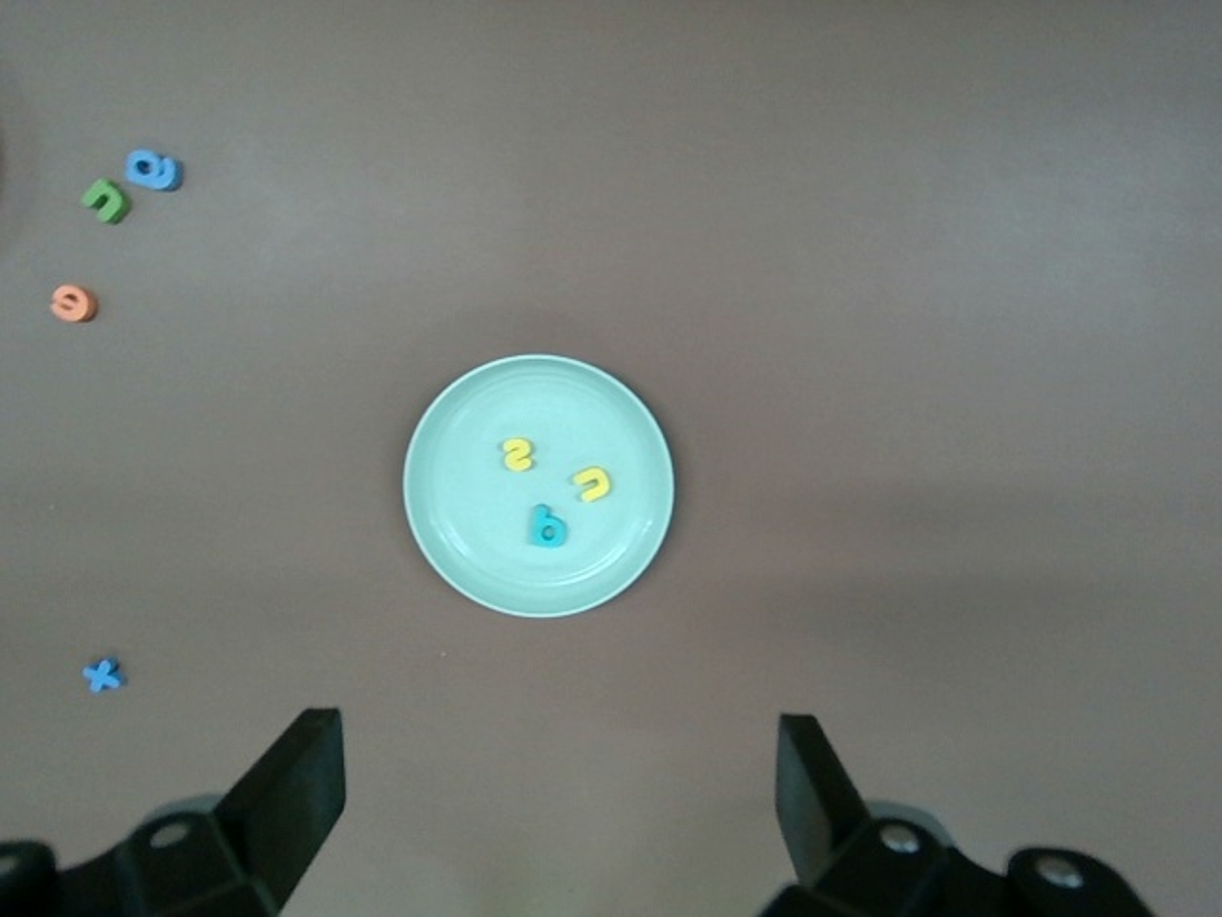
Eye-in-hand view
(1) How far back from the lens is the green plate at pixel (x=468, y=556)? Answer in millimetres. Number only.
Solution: 569
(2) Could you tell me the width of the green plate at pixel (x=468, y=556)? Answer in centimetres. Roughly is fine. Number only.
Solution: 20
